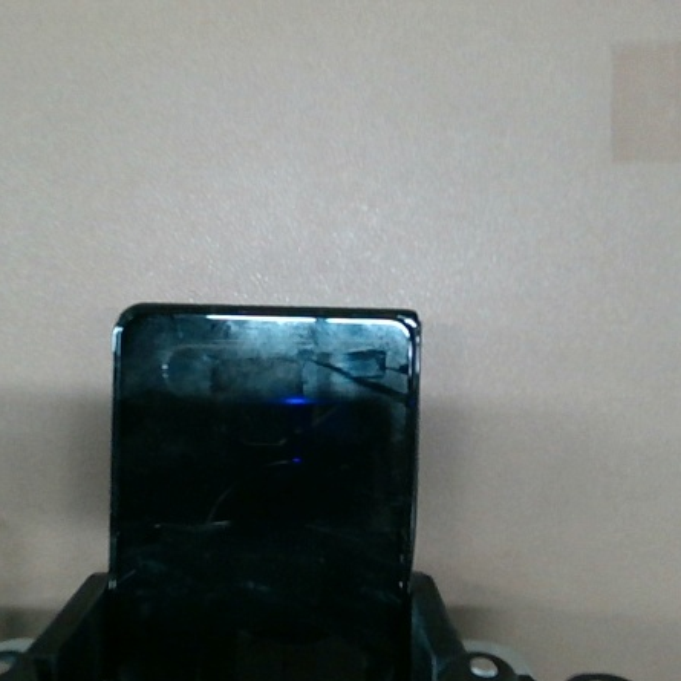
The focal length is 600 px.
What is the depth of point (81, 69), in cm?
14.4
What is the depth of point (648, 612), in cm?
15.0
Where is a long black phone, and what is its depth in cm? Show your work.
Pixel: (267, 421)
Edges: (112, 517), (414, 522)
Size in the image = sqrt((414 - 112)^2 + (522 - 517)^2) = 302 px
Actual size: about 6.7 cm
Depth = focal length * actual size / size in the image = 600 * 6.7 / 302 = 13.3 cm
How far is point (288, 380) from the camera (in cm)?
12.9
